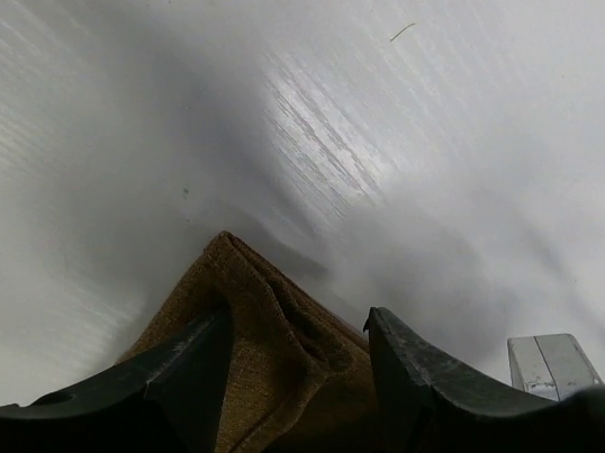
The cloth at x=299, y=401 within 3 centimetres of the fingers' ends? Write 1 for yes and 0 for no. 0
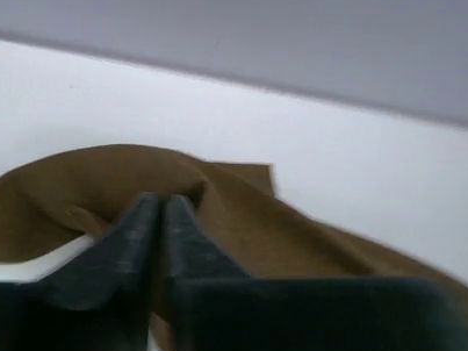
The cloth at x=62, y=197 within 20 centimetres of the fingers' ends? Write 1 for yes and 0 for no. 0
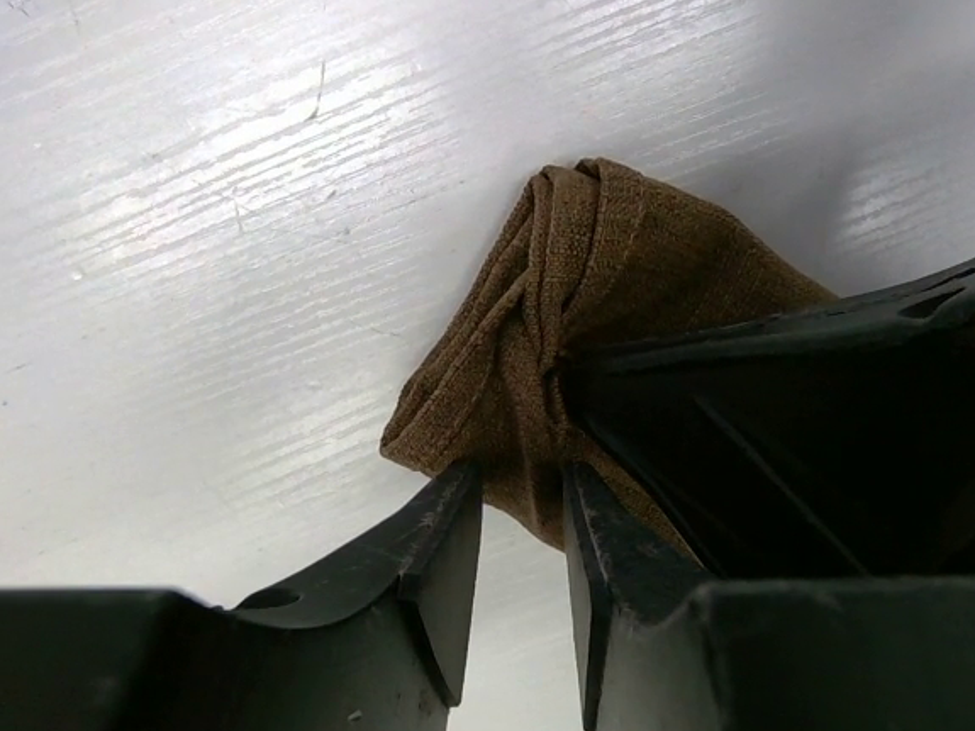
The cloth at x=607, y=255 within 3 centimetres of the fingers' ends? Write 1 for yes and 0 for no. 0
